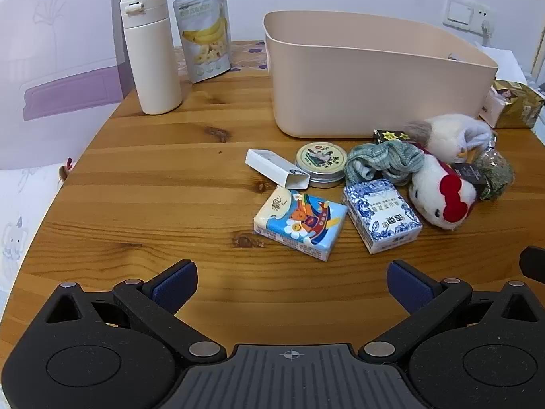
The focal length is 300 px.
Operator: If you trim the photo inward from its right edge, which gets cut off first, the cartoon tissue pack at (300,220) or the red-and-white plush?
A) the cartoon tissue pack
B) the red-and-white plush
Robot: B
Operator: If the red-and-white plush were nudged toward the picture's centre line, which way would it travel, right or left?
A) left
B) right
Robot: A
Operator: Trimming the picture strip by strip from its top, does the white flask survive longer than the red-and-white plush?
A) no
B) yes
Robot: A
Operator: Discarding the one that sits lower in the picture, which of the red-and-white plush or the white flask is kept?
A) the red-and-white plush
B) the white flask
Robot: B
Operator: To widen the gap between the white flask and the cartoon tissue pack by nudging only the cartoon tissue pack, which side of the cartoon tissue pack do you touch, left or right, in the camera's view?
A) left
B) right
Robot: A
